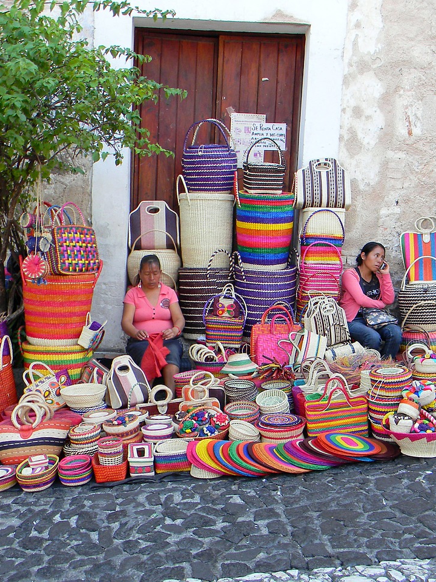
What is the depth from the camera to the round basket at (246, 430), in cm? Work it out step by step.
Edges: (228, 433), (259, 433)
Physical span across the view ≈ 18.3 cm
Span in the image = 259 − 228 = 31 px
Focal length ≈ 590 px
Depth = focal length × physical span ÷ span in the image = 590 × 18.3 ÷ 31 = 348.3 cm
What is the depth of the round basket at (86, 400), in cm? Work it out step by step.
Edges: (61, 396), (106, 389)
Physical span across the view ≈ 28.3 cm
Span in the image = √((106 − 61)² + (396 − 389)²) = 46 px
Depth = focal length × physical span ÷ span in the image = 590 × 28.3 ÷ 46 = 363.0 cm
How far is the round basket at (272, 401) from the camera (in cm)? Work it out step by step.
Edges: (255, 401), (288, 402)
Physical span across the view ≈ 20.5 cm
Span in the image = √((288 − 255)² + (402 − 401)²) = 33 px
Depth = focal length × physical span ÷ span in the image = 590 × 20.5 ÷ 33 = 366.5 cm
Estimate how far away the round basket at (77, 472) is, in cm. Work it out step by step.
Edges: (58, 470), (92, 470)
Physical span across the view ≈ 18.6 cm
Span in the image = 92 − 58 = 34 px
Depth = focal length × physical span ÷ span in the image = 590 × 18.6 ÷ 34 = 322.8 cm
